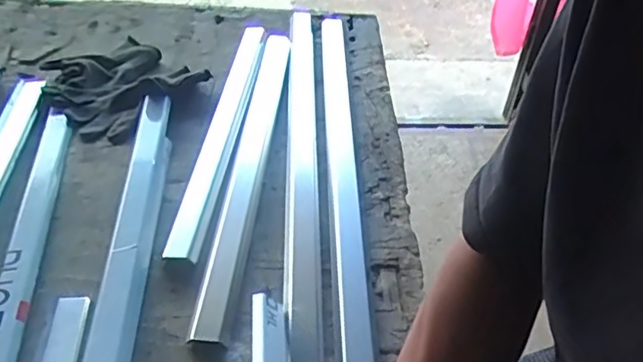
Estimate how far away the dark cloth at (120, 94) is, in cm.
95.6
